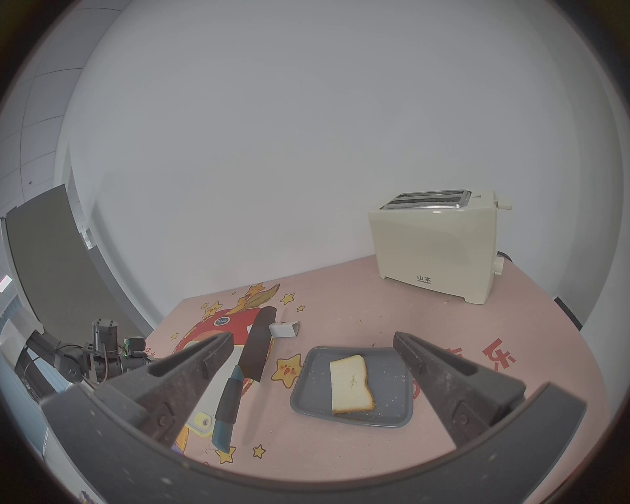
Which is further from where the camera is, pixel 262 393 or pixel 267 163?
pixel 267 163

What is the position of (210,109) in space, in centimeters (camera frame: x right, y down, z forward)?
(-29.6, -40.5, 34.1)

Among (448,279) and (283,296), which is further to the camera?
(283,296)

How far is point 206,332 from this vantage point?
41.1 cm

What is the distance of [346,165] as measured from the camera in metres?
0.38

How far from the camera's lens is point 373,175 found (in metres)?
0.38

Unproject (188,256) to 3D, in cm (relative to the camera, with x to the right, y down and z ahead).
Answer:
(-49.6, 1.4, 57.5)

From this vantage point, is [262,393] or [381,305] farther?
[381,305]

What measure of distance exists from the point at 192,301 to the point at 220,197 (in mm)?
502

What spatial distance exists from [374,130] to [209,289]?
78.1cm

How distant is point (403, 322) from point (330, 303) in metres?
0.16

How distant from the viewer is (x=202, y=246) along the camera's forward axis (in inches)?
21.38

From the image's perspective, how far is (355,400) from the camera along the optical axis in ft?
0.54

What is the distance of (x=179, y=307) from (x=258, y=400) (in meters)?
0.68

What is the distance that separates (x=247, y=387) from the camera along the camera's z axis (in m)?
0.23

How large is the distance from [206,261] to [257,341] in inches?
17.43

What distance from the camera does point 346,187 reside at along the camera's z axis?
1.320 ft

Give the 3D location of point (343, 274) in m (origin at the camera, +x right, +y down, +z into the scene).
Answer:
(0.074, 0.057, 0.442)

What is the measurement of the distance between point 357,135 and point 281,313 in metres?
0.46

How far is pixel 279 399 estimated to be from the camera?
0.20 metres

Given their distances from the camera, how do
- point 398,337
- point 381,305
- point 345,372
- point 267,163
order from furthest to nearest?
1. point 267,163
2. point 381,305
3. point 345,372
4. point 398,337

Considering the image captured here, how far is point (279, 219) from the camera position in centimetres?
46.3

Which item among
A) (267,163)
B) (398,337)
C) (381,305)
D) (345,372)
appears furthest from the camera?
(267,163)
